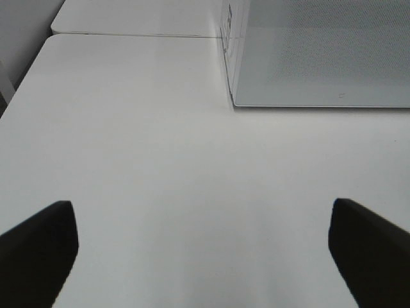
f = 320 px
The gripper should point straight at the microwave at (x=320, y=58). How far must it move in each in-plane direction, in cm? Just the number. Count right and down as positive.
[17.0, -2.1]
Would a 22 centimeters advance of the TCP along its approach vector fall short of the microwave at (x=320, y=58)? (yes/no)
yes
